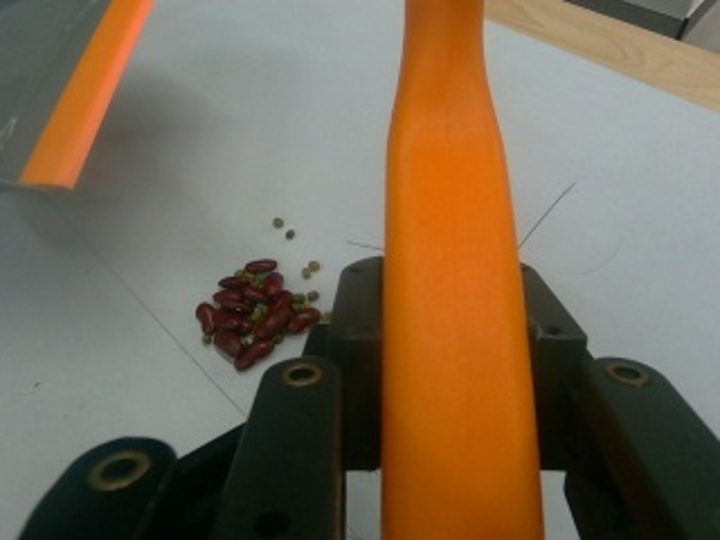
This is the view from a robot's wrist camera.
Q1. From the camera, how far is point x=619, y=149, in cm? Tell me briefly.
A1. 26.2 centimeters or so.

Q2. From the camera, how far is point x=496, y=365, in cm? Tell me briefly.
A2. 7.2 centimeters or so.

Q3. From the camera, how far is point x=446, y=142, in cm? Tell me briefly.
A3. 9.3 centimeters or so.

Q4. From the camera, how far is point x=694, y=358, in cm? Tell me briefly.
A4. 19.0 centimeters or so.

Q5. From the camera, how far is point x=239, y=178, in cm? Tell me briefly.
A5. 26.9 centimeters or so.

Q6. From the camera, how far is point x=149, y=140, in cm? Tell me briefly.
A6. 29.3 centimeters or so.

